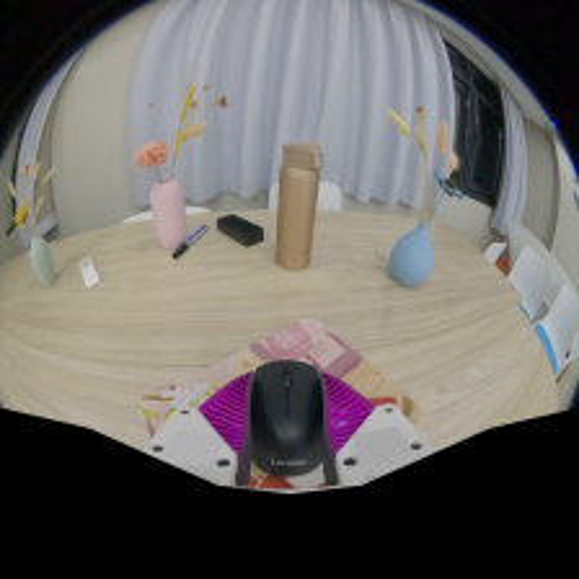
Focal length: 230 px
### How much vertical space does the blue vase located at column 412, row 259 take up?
11.4 centimeters

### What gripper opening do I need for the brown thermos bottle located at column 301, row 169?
5.6 centimeters

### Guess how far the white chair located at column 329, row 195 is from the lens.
100.1 centimeters

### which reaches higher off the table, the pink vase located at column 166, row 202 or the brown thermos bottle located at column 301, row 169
the brown thermos bottle

